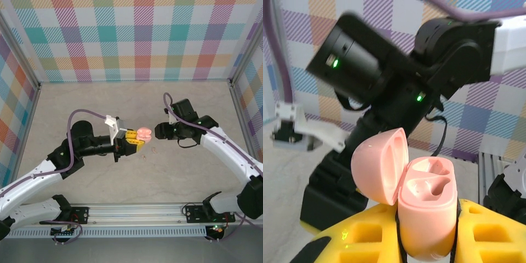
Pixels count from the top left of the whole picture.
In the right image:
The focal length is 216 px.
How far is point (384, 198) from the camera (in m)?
0.07
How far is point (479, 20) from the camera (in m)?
0.21
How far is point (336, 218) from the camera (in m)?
0.21
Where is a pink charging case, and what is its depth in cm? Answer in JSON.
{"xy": [428, 210], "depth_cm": 6.4}
